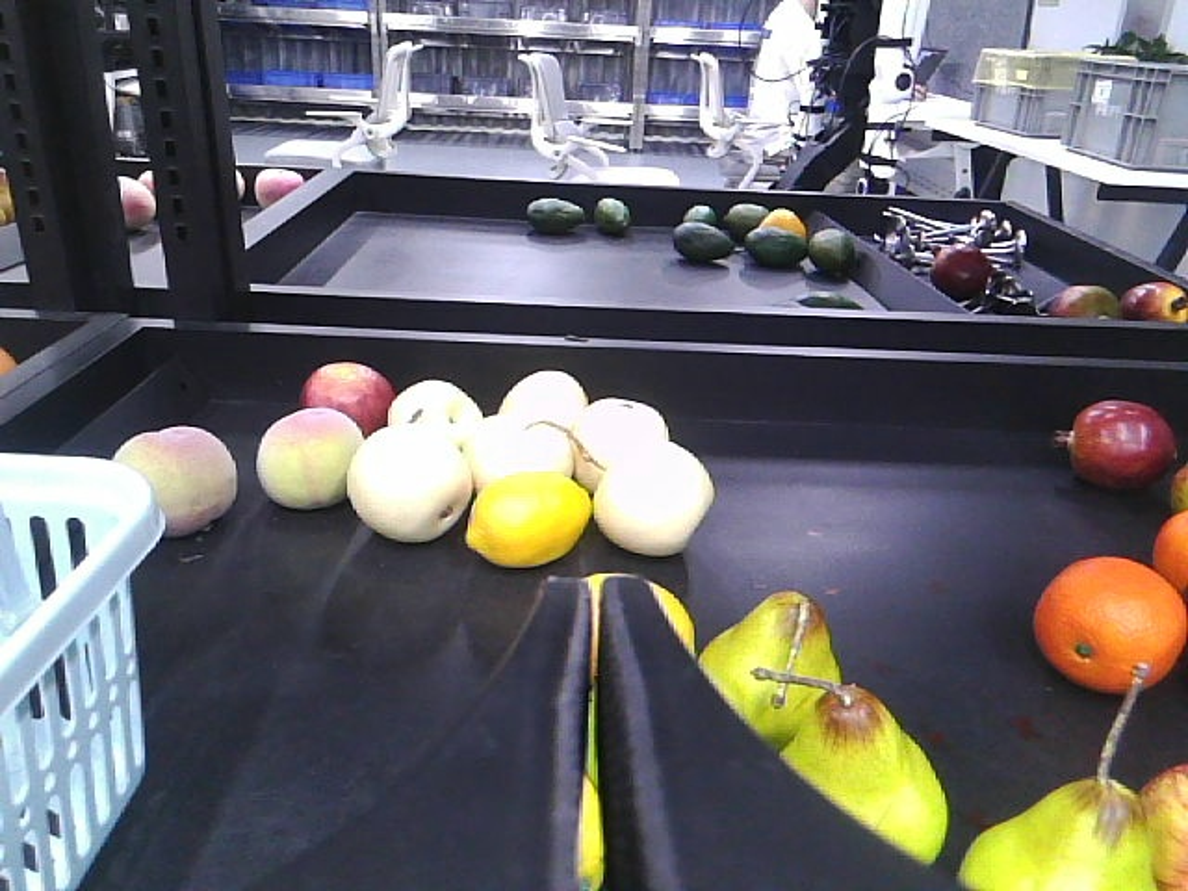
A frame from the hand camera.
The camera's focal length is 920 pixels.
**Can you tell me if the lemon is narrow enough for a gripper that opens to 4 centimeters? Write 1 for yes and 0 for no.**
0

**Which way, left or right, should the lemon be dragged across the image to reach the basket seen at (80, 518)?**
left

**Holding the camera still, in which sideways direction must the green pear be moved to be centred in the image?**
left

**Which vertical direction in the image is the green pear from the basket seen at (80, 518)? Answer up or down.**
down

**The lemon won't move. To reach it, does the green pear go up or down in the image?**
up

